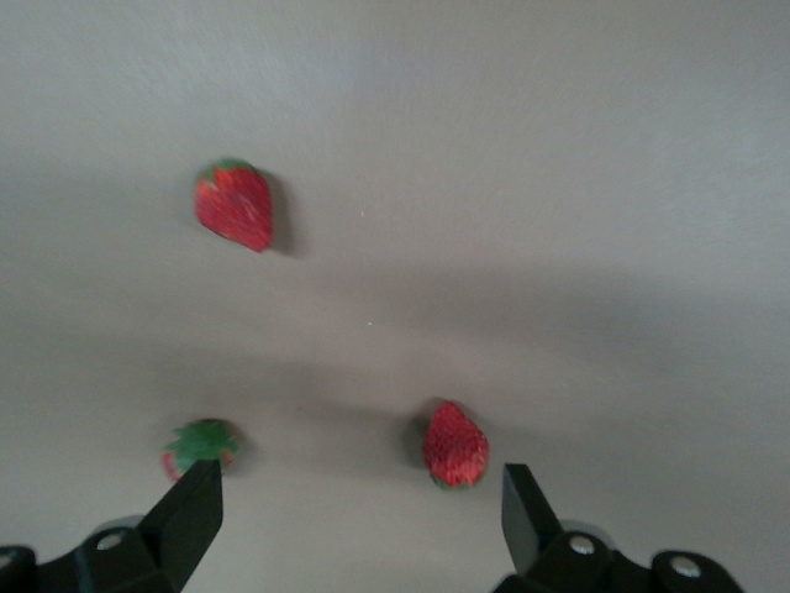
Hey, is the red strawberry at <231, 192> within 5.1 cm of your fingertips right now?
A: No
B: Yes
A
